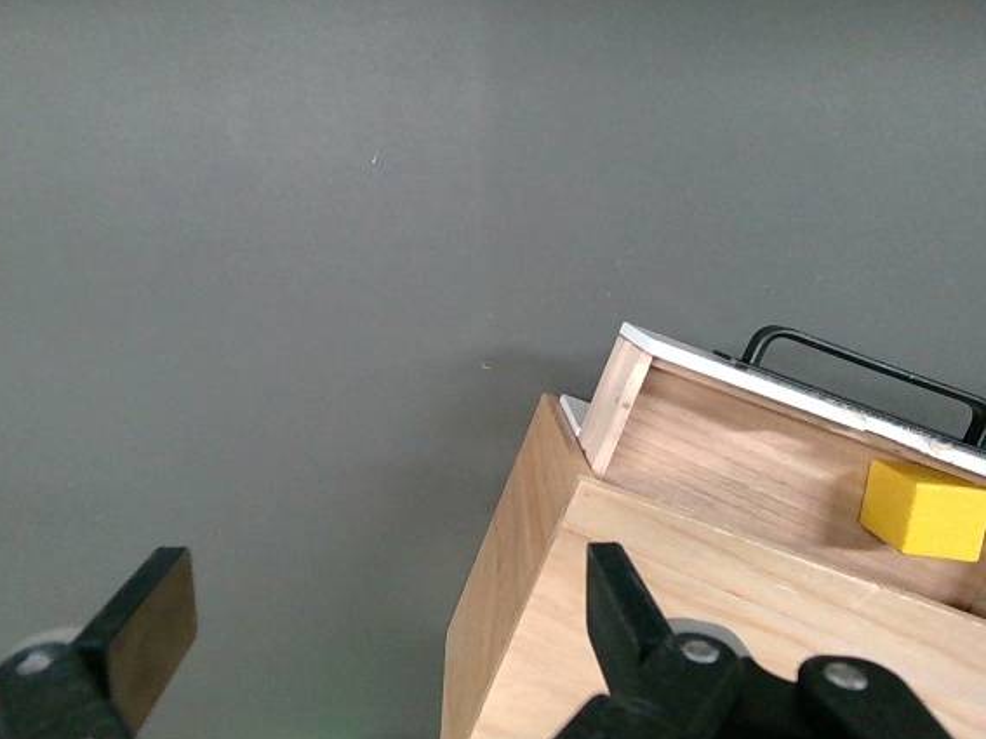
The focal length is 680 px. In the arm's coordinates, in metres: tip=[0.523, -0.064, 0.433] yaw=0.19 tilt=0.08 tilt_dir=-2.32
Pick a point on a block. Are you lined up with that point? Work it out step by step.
Block: at (922, 510)
Going straight down, the gripper lands at: (456, 336)
Error right in the picture ≈ 0.281 m
Error up in the picture ≈ -0.079 m
Picture right, in the arm's axes = (cos(yaw), sin(yaw)) = (cos(0.19), sin(0.19)) = (0.982, 0.189)
Picture up, in the arm's axes = (-sin(yaw), cos(yaw)) = (-0.189, 0.982)
Move = error right × picture right + error up × picture up = 0.281 × (0.982, 0.189) + (-0.079) × (-0.189, 0.982) = (0.291, -0.024) m
New position = tip + move = (0.523, -0.064) + (0.291, -0.024) = (0.814, -0.088) m
Length of the move = √(0.291² + (-0.024)²) = 0.292 m
Lined up (within 0.02 m)? 0.292 ≥ 0.02, so no
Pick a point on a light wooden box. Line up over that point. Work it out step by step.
Light wooden box: at (726, 473)
Going straight down, the gripper lands at: (456, 336)
Error right in the picture ≈ 0.188 m
Error up in the picture ≈ -0.077 m
Picture right, in the arm's axes = (cos(yaw), sin(yaw)) = (cos(0.19), sin(0.19)) = (0.982, 0.189)
Picture up, in the arm's axes = (-sin(yaw), cos(yaw)) = (-0.189, 0.982)
Move = error right × picture right + error up × picture up = 0.188 × (0.982, 0.189) + (-0.077) × (-0.189, 0.982) = (0.199, -0.040) m
New position = tip + move = (0.523, -0.064) + (0.199, -0.040) = (0.722, -0.104) m
Length of the move = √(0.199² + (-0.040)²) = 0.203 m
Lined up before the move (within 0.02 m)? 0.203 ≥ 0.02, so no
